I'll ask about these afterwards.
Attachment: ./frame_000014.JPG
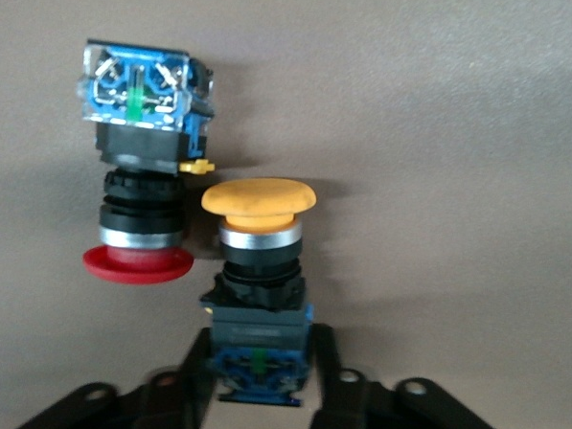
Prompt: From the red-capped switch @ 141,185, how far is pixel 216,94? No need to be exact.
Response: 47 millimetres

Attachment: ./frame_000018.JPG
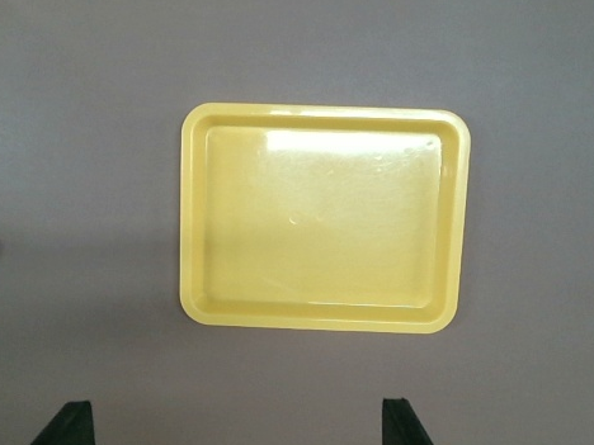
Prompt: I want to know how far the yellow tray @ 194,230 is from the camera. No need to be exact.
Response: 585 millimetres

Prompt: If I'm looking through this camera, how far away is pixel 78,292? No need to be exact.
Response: 610 millimetres

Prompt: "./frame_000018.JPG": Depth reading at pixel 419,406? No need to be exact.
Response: 629 millimetres

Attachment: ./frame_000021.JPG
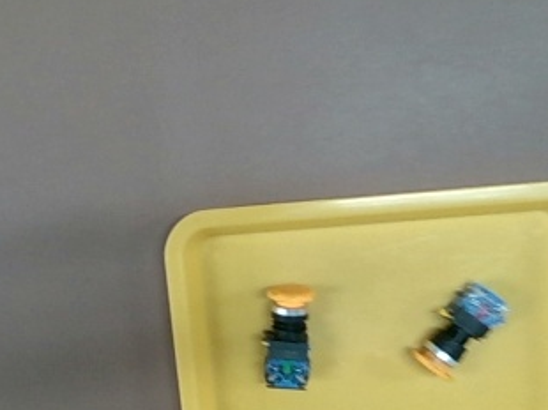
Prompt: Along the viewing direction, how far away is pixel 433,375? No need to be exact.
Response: 560 millimetres

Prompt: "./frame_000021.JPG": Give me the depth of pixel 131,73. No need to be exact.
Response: 556 millimetres

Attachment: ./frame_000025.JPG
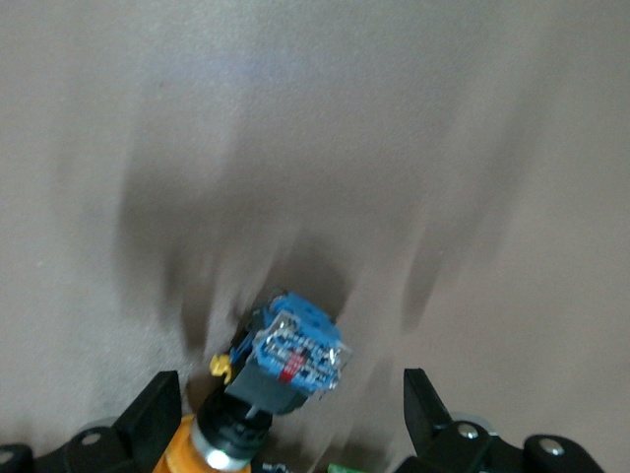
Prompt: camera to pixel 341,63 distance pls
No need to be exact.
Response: 137 millimetres

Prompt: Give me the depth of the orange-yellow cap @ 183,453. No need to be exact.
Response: 152 millimetres

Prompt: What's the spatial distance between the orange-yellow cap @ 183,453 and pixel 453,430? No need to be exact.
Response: 109 millimetres

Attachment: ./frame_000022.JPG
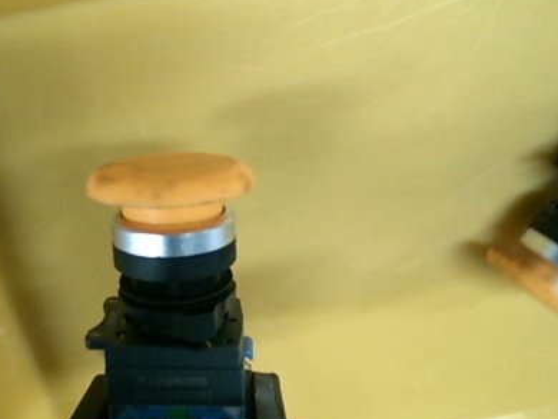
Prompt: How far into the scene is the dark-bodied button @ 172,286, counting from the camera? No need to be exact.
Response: 125 millimetres

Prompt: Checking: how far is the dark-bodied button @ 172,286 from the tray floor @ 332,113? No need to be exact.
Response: 81 millimetres

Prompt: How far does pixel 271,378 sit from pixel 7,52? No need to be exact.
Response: 120 millimetres

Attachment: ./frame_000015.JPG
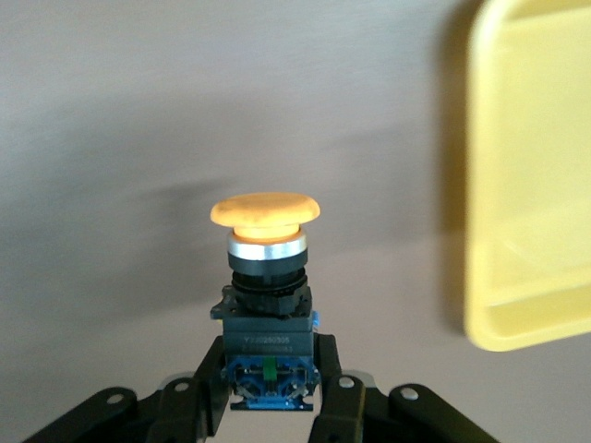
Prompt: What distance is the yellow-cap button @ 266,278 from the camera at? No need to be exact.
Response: 124 millimetres

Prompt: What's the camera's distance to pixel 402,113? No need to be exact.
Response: 231 millimetres

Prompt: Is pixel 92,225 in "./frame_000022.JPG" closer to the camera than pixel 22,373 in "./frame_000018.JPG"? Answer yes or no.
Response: yes

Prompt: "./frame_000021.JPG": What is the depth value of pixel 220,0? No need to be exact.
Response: 550 millimetres

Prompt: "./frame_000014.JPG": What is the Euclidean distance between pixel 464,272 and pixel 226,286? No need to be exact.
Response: 93 millimetres

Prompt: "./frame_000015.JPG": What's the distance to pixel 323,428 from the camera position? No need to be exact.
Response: 87 millimetres

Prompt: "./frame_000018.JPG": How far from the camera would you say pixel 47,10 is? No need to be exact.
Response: 574 millimetres

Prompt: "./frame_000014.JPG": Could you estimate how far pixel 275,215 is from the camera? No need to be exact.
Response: 121 millimetres

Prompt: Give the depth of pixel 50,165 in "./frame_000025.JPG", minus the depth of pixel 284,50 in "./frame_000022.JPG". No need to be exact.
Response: -33 millimetres

